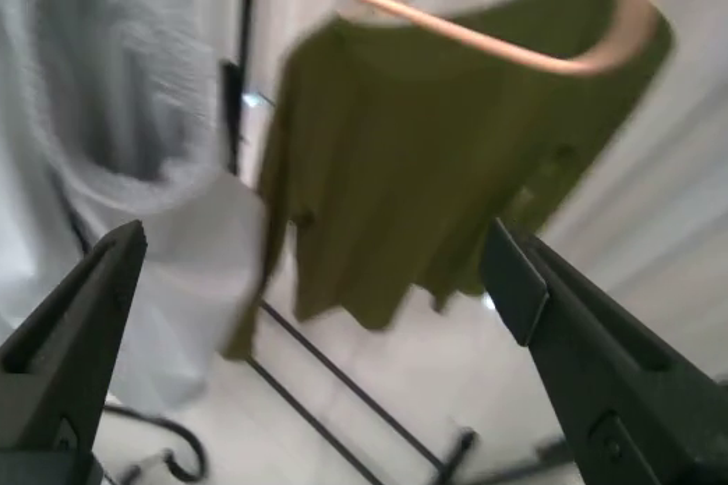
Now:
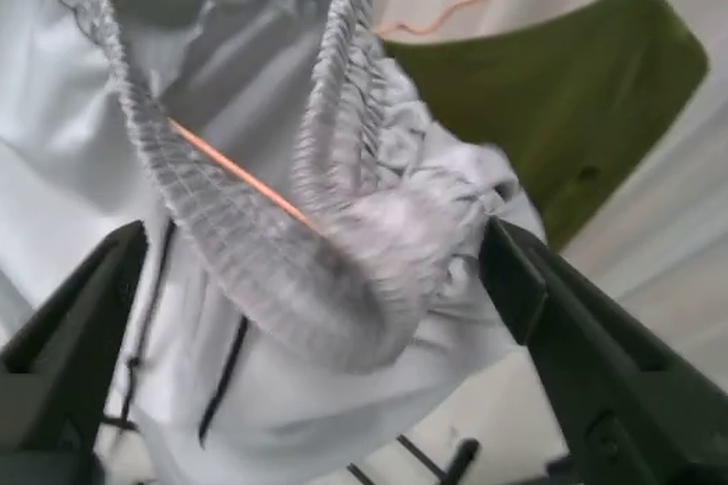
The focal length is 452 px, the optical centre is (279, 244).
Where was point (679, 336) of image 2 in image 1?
out of view
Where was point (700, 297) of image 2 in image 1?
out of view
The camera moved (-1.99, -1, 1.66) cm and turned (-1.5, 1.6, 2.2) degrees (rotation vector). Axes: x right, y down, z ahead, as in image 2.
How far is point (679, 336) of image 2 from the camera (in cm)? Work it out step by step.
In image 1: out of view, so can't triangulate
Estimated depth ≈ 112.8 cm
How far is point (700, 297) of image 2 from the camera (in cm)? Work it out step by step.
In image 1: out of view, so can't triangulate
Estimated depth ≈ 103.9 cm
